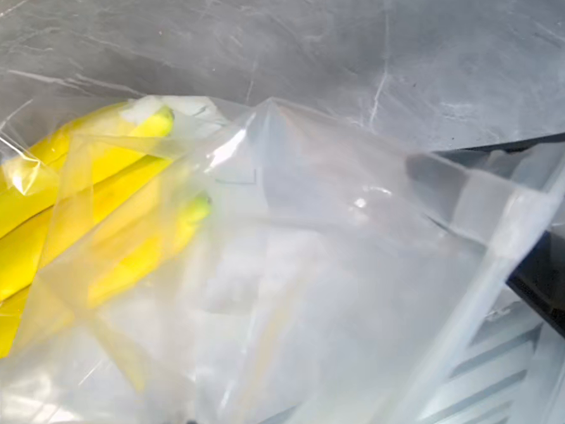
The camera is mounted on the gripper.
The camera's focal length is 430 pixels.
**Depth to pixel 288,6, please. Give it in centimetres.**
approx. 29.2 cm

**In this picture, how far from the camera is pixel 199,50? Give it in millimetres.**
approx. 273 mm

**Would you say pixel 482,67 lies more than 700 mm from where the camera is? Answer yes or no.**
no

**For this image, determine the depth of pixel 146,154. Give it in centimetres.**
approx. 24.7 cm

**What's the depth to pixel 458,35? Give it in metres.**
approx. 0.345 m

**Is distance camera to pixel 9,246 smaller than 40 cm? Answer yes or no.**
yes

